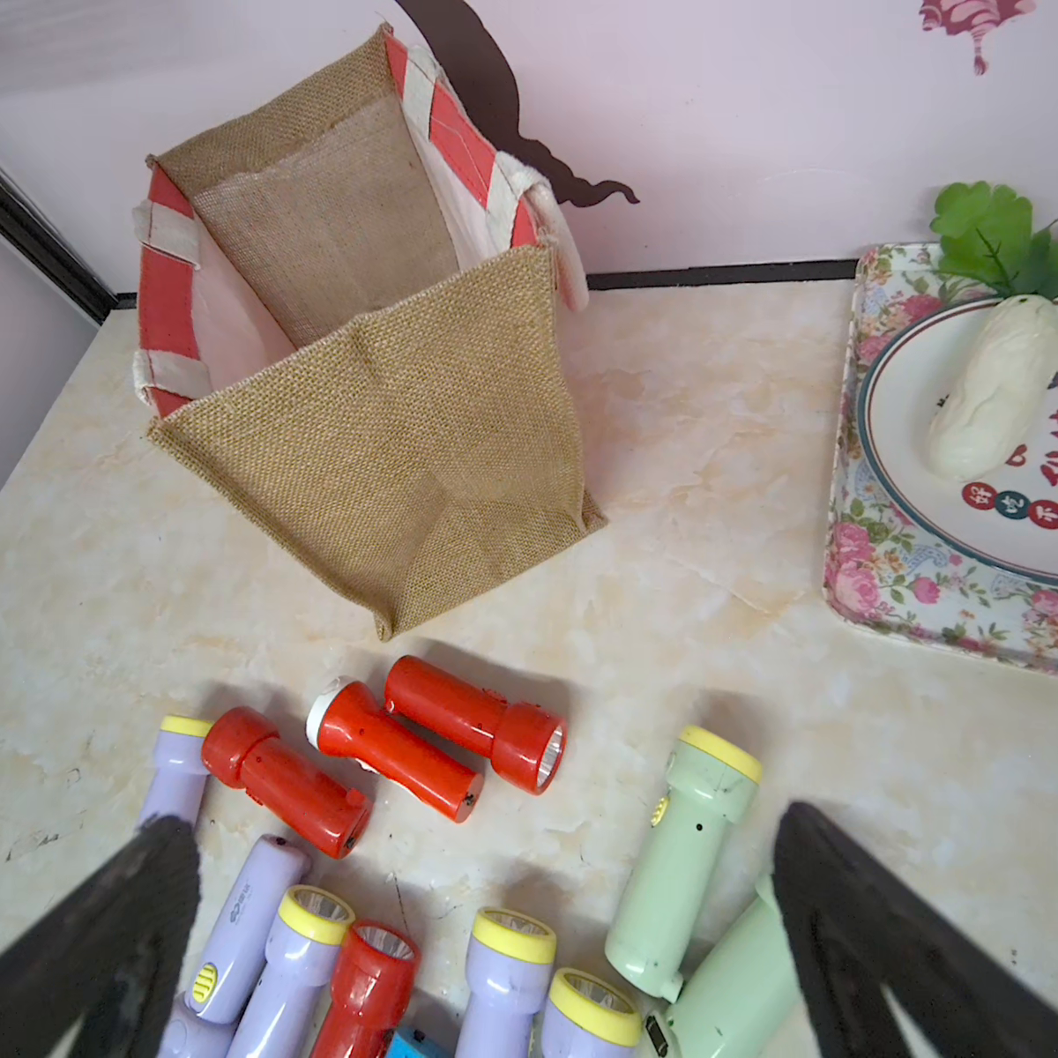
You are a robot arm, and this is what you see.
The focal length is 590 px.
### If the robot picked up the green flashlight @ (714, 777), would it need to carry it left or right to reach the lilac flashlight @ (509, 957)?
left

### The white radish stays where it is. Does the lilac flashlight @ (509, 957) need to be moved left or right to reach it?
right

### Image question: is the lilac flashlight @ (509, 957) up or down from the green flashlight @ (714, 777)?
down

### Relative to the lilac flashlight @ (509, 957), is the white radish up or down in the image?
up

